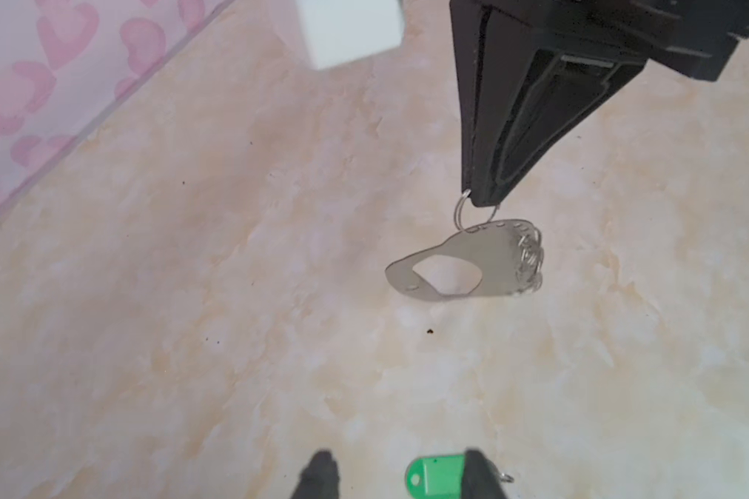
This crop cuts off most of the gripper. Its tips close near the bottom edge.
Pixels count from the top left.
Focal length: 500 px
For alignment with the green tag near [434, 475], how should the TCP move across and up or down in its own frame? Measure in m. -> right 0.026 m, then down 0.182 m
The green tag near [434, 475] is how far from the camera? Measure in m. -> 0.292 m
